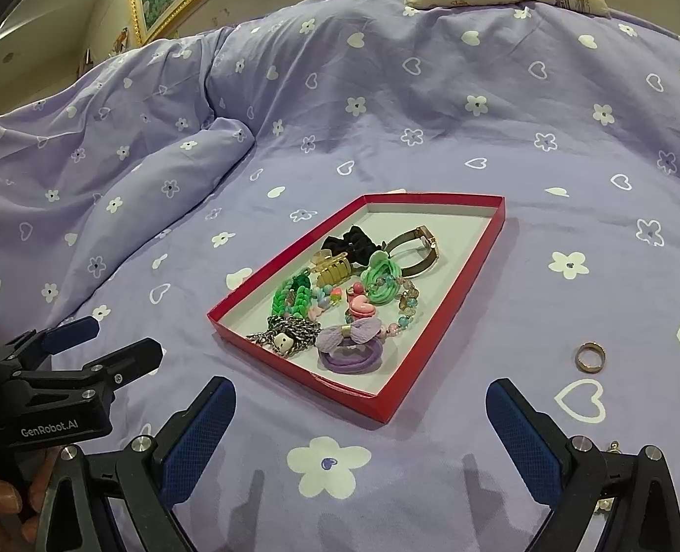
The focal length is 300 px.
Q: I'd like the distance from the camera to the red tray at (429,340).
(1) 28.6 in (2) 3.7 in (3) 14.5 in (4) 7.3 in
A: 4
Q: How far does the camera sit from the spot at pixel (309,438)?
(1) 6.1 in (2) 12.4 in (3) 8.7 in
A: 1
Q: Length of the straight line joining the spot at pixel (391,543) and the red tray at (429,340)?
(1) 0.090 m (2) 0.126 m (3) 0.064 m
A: 2
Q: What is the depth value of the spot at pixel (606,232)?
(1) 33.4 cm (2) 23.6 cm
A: 2
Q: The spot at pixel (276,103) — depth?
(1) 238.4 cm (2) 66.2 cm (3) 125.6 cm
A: 2
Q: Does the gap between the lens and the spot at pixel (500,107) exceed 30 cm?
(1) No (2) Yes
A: 2
